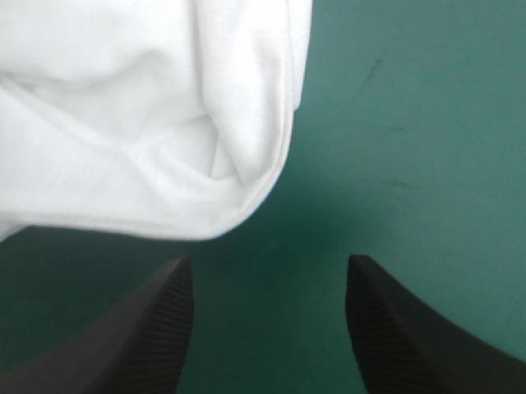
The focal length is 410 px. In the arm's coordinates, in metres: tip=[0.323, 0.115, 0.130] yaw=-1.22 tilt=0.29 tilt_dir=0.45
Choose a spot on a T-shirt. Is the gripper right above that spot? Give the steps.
T-shirt: at (140, 115)
Where the gripper would land: (268, 245)
Gap right in the image ≈ -0.052 m
Gap up in the image ≈ 0.053 m
Image right, in the arm's axes = (cos(yaw), sin(yaw)) = (cos(-1.22), sin(-1.22)) = (0.344, -0.939)
Image up, in the arm's axes = (-sin(yaw), cos(yaw)) = (0.939, 0.344)
Move = gap right × image right + gap up × image up = -0.052 × (0.344, -0.939) + 0.053 × (0.939, 0.344) = (0.032, 0.067) m
Target = tip + move = (0.323, 0.115) + (0.032, 0.067) = (0.355, 0.182) m
Length of the move = √(0.032² + 0.067²) = 0.074 m
Lined up (within 0.02 m)? 0.074 ≥ 0.02, so no
